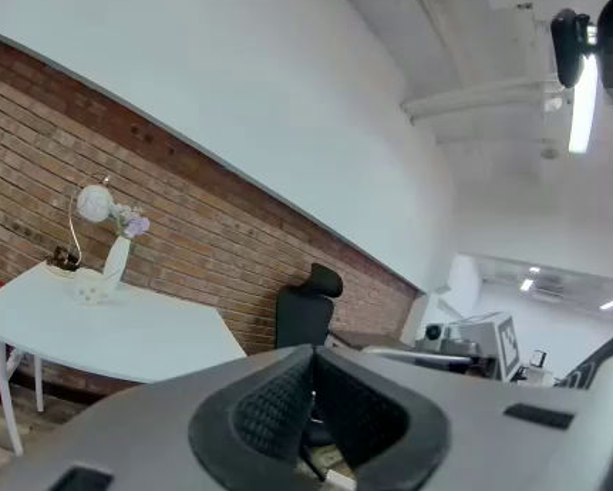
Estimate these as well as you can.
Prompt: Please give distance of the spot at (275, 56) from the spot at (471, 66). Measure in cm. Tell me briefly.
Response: The spot at (275, 56) and the spot at (471, 66) sit about 169.9 cm from each other.

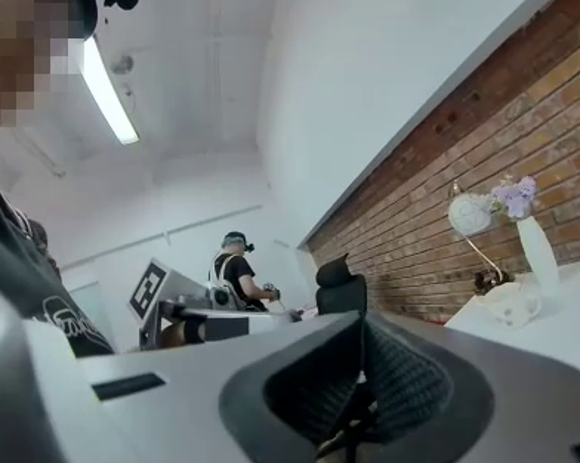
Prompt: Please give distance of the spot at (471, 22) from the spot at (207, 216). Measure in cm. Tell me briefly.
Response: The spot at (471, 22) and the spot at (207, 216) sit about 311.3 cm from each other.

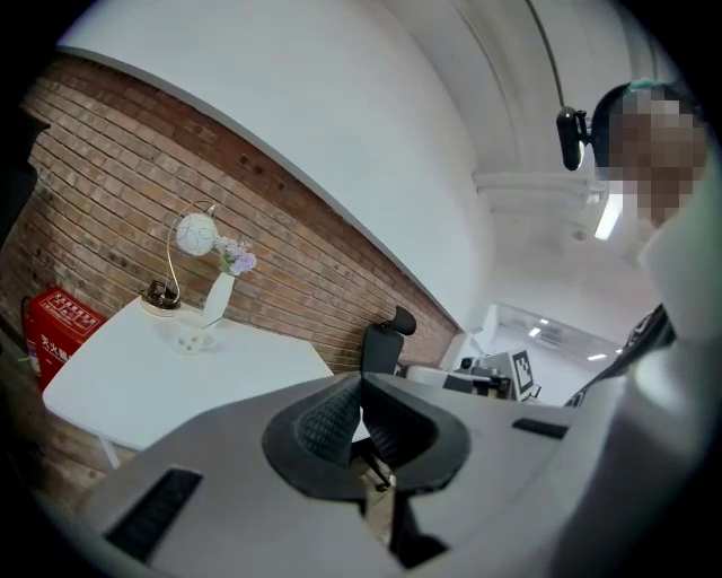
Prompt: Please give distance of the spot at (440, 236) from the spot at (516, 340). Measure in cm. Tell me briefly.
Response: The spot at (440, 236) and the spot at (516, 340) sit about 645.6 cm from each other.

